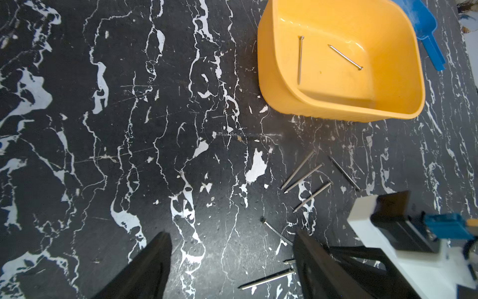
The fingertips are 9.6 centimetres off the tabletop.
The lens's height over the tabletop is 19.2 centimetres.
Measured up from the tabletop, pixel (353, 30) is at 2.0 centimetres.
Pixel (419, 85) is 6.2 centimetres above the tabletop.
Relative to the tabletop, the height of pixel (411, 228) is 11.0 centimetres.
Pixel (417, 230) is 11.2 centimetres above the tabletop.
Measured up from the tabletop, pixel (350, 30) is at 1.8 centimetres.
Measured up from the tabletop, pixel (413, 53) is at 6.1 centimetres.
